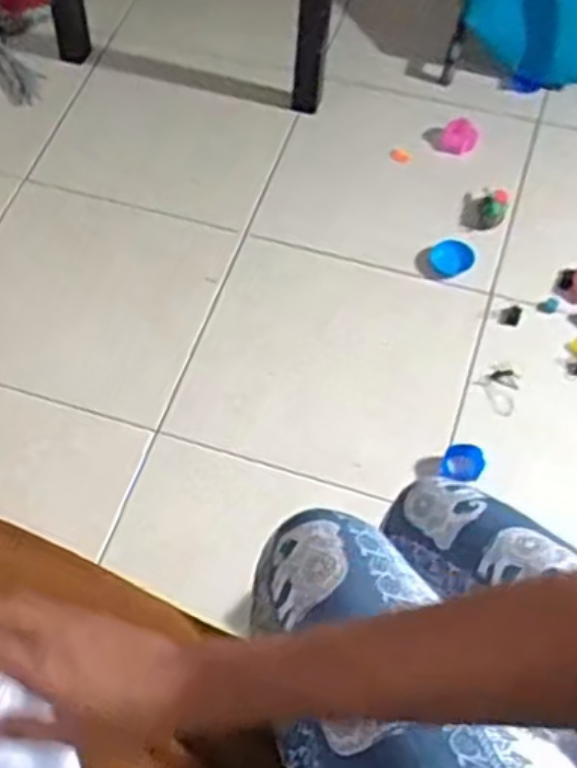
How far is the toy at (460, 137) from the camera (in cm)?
163.1
